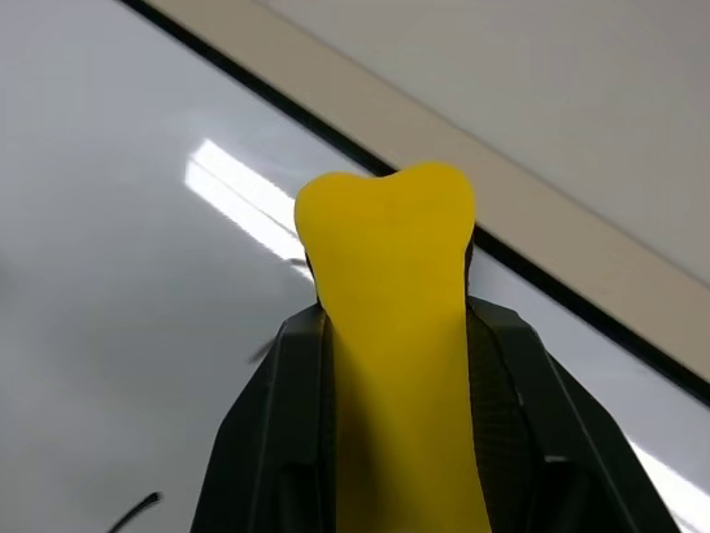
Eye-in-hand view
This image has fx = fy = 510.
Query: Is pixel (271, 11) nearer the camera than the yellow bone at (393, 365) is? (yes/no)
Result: no
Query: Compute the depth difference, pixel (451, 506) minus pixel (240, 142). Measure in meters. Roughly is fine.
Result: -0.05 meters
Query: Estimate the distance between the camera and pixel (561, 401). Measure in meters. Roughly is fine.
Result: 0.07 meters
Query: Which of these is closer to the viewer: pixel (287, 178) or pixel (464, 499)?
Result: pixel (464, 499)
